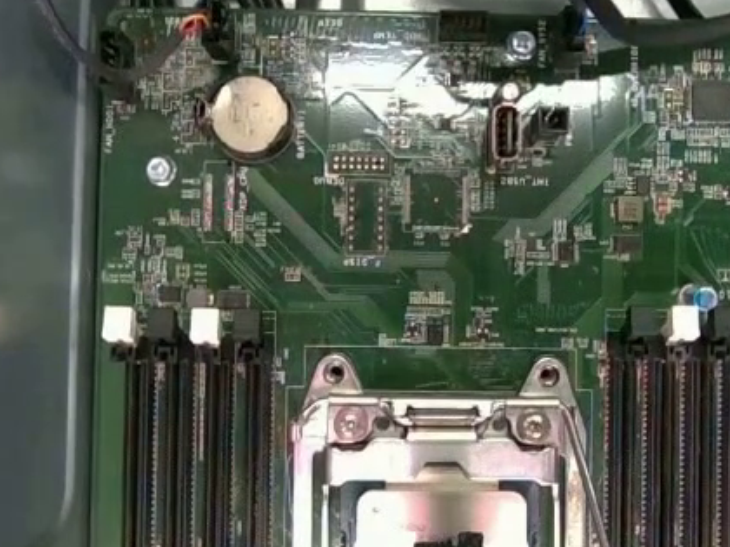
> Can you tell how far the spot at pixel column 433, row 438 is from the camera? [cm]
17.3
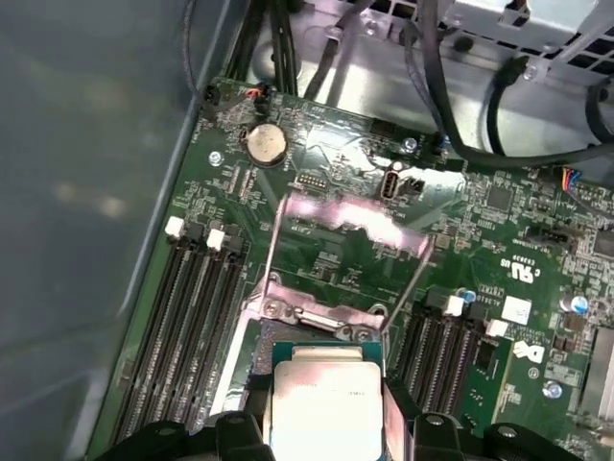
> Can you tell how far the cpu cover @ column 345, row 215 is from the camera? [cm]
19.5
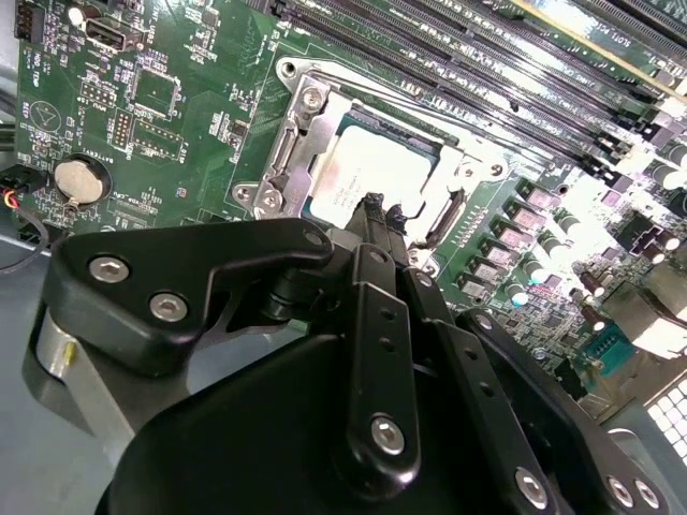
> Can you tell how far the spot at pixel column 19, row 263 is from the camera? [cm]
18.1
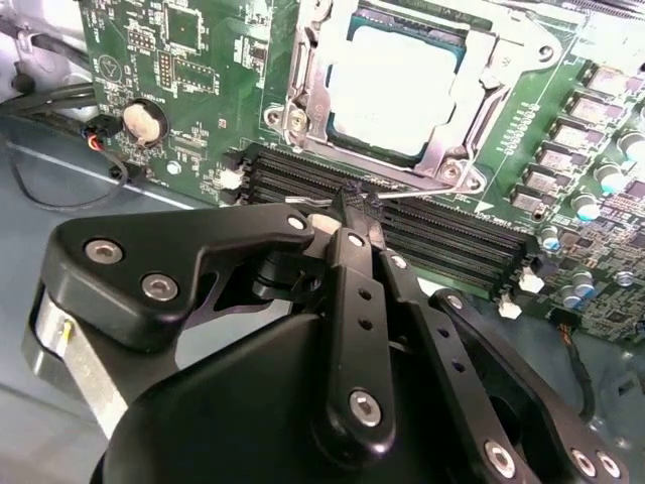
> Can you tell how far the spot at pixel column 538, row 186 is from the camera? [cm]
16.1
